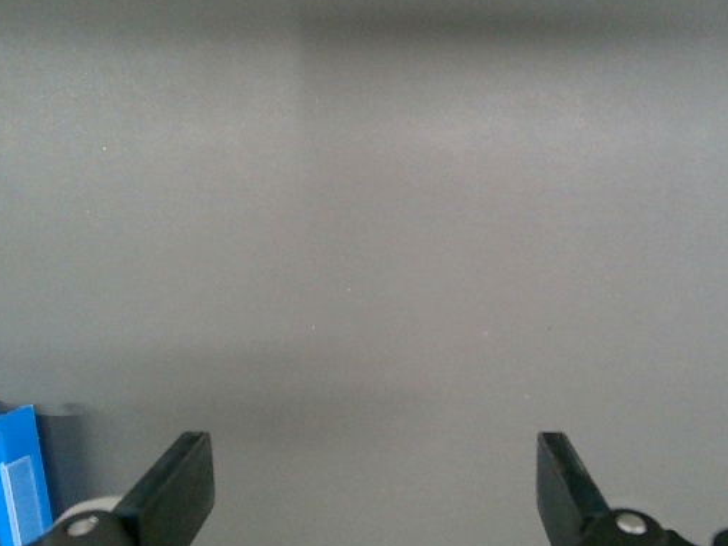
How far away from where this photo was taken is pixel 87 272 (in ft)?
2.06

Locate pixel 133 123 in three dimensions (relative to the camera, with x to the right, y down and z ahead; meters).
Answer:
(-0.243, -0.159, 0.597)

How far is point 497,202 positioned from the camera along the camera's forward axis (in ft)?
1.92

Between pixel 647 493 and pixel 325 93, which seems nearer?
pixel 325 93

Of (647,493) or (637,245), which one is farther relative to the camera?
(647,493)

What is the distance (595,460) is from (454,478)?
164 millimetres

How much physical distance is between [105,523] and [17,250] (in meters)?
0.61

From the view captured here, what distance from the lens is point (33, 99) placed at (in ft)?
1.97

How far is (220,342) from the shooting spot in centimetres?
63.0

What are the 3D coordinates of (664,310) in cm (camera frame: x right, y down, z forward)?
(33.2, 4.2, 59.0)

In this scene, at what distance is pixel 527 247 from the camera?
59.0 centimetres

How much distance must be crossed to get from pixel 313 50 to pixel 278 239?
0.662ft

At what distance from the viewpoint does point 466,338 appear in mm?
610

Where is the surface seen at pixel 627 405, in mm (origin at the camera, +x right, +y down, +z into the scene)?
(299, 150, 610)

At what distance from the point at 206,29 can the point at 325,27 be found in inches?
4.86

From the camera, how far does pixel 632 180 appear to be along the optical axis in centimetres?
57.0

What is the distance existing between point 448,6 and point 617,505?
589 mm

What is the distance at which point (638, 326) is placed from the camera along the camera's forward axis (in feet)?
1.95

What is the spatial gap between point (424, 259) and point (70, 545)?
1.676 ft

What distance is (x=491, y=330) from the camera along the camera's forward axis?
1.991 feet
